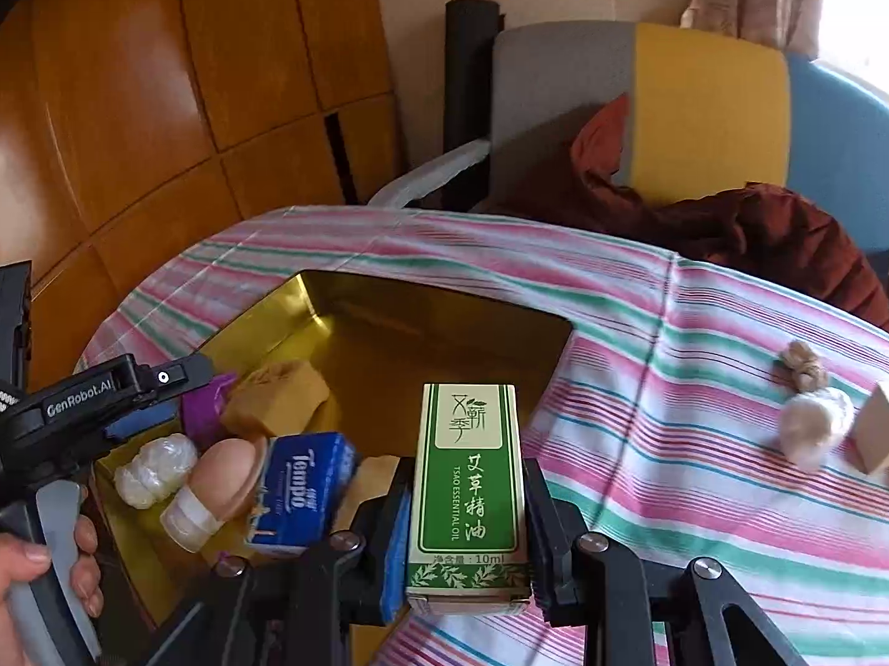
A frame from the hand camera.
Identify the one closer to the camera: the gold metal tin or the striped worktop.
striped worktop
For my lab report, what is the width of the green-and-white cardboard essential-oil box? Measure in cm.
2.9
What's the straight distance from the green-and-white cardboard essential-oil box at pixel (468, 494) over to the gold metal tin at pixel (369, 306)? Measure in cm.
26.5
How much distance separates the camera from the green-and-white cardboard essential-oil box? Measure in cm.
9.8
